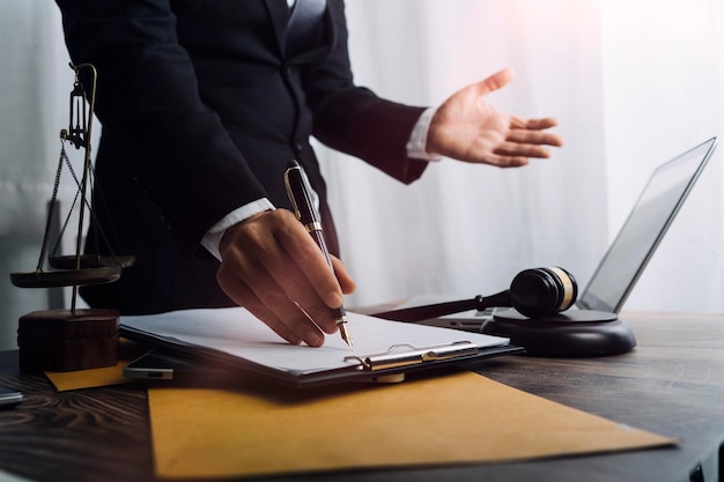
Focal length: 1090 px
From the camera, how far is the scale pan at [66, 277], in meters? Format: JSON
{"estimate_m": 0.770}

How wide is the black pen at [312, 225] where the fingers would close on it, in meters? Format: JSON
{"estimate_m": 0.011}

Need depth of the metal clip on clipboard at [414, 355] from the camera. I need it in meters. Format: JSON
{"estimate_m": 0.711}

What's your best estimate of how long the black pen at [312, 225] is, in meters? Format: JSON
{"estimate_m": 0.147}

how long the yellow manila envelope at [370, 428] in real life
I need it in meters. Format: JSON
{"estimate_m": 0.285}

